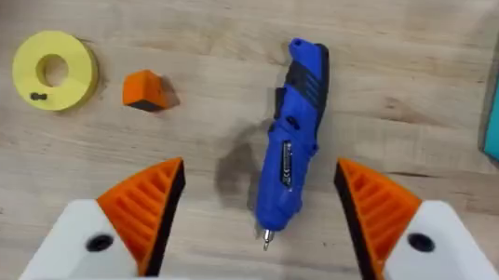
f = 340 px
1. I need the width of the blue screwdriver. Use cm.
5.3 cm.
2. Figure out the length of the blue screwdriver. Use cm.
20.2 cm.
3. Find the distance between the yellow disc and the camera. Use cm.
39.2 cm.
